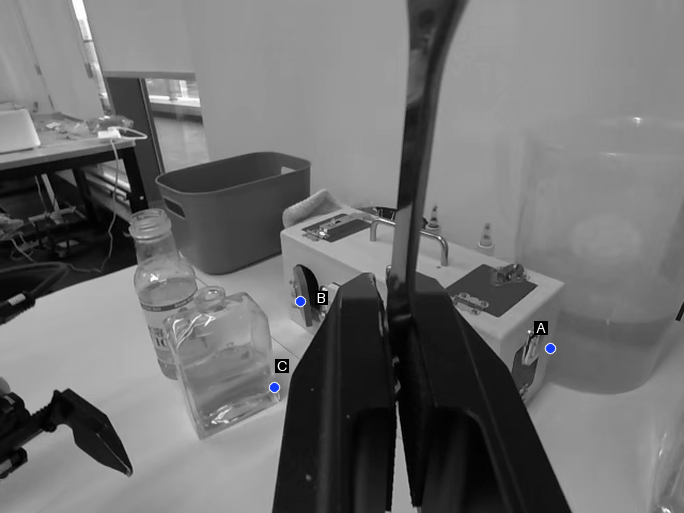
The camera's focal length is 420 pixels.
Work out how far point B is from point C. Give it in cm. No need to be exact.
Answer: 12cm
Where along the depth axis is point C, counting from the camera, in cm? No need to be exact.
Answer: 44cm
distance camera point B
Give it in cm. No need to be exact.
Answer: 53cm
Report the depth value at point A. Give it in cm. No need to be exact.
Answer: 43cm
